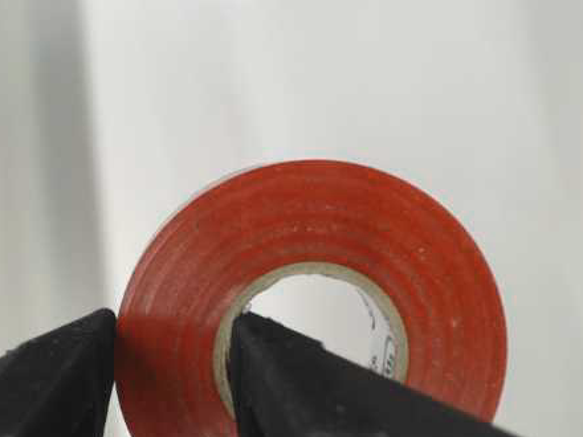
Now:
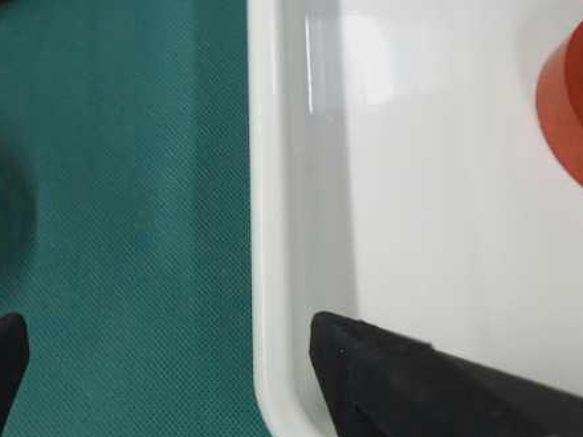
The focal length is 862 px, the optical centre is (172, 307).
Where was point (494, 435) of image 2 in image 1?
on the gripper
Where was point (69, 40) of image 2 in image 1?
out of view
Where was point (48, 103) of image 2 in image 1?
out of view
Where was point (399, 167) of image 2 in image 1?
hidden
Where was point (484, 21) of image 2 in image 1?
[281, 140]
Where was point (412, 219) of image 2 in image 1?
hidden
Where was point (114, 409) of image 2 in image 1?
out of view
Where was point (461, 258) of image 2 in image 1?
out of view
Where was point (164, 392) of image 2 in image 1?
out of view
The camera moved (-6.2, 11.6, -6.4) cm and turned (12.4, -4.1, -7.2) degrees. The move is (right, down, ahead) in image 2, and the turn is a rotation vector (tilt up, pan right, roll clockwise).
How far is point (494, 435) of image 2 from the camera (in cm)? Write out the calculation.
Same point in image 1: it moves with the camera, so can't triangulate
Depth by eye ~ 8.9 cm
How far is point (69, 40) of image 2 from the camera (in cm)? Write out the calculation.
Same point in image 1: out of view, so can't triangulate
Depth by eye ~ 29.8 cm
